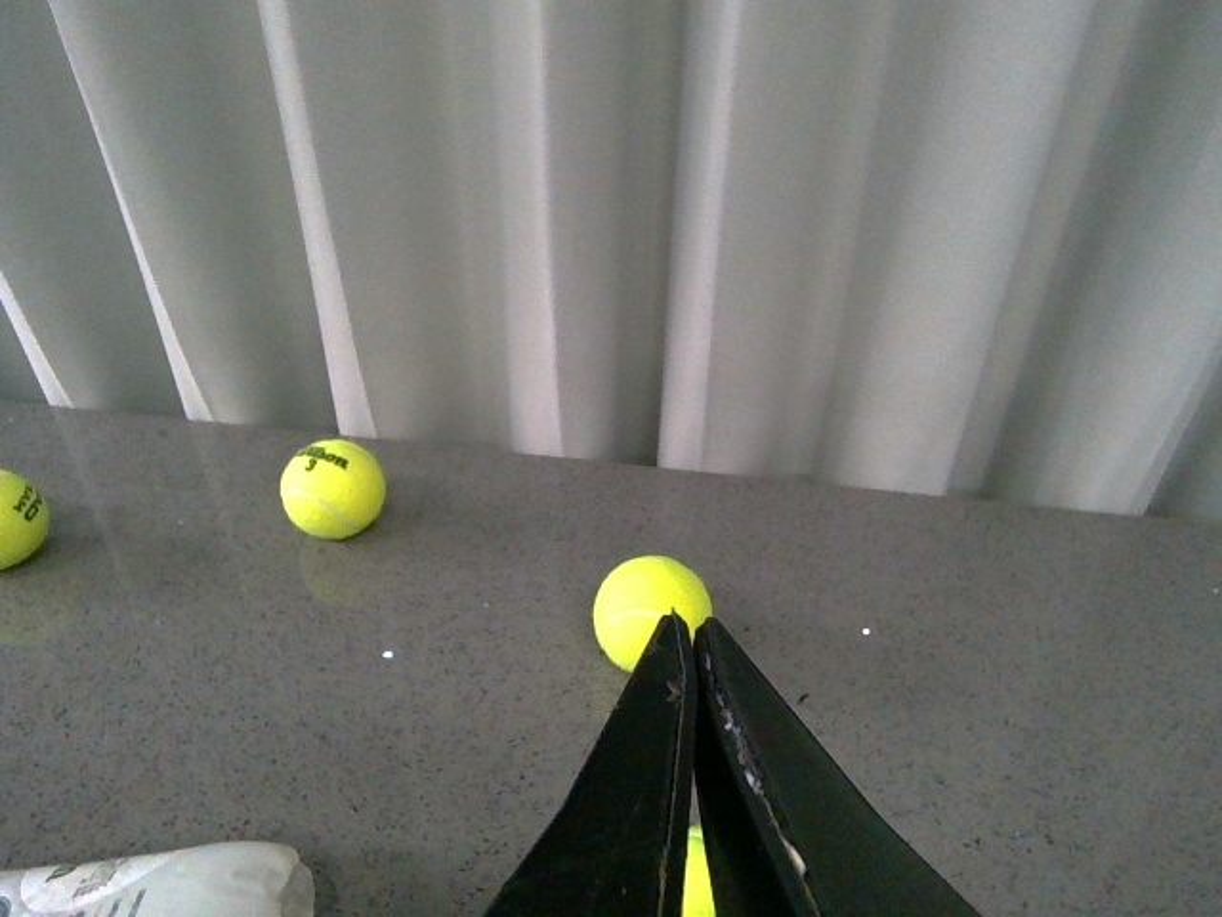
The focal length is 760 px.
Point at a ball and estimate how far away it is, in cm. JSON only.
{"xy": [333, 486], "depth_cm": 50.2}
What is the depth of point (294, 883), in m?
0.284
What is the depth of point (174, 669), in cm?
43.3
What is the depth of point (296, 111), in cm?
49.4
